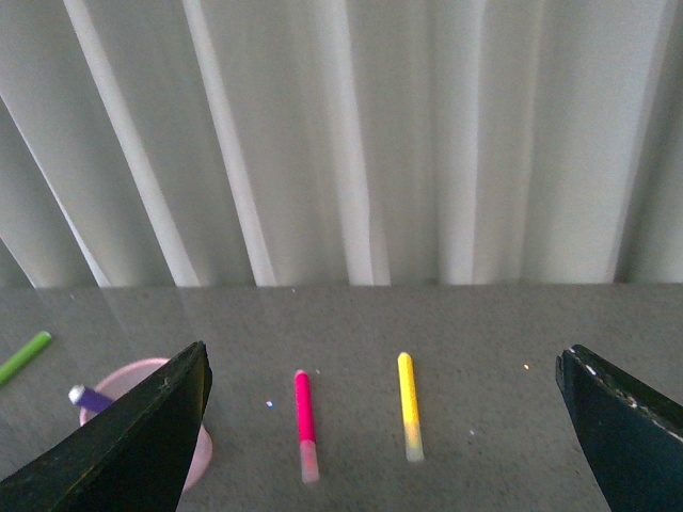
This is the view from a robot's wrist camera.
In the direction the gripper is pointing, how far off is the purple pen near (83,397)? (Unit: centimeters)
Close to 16.4 centimeters.

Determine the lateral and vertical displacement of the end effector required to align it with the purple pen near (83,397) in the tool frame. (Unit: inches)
Go 8.6 inches to the left and 7.8 inches down.

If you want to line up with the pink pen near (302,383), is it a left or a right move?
I'd say left.

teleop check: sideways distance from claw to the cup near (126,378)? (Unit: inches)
Something like 8.7 inches to the left.

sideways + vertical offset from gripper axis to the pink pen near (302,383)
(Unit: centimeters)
In the gripper frame, pointing the fingers straight at the pink pen near (302,383) calls for a shift of 5.4 centimeters to the left and 29.3 centimeters down.

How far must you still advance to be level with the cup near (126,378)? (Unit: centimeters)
22.4 centimeters in the pointing direction.

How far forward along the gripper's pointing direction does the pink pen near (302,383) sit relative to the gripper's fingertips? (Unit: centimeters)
About 27.3 centimeters along the axis.

